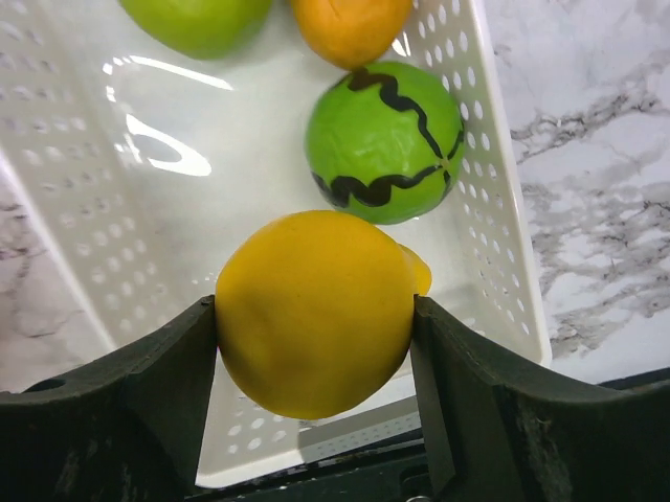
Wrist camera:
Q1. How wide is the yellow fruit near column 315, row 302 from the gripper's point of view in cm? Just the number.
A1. 6.2

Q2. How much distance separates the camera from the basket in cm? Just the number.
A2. 24.8

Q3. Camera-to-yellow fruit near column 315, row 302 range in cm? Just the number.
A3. 11.6

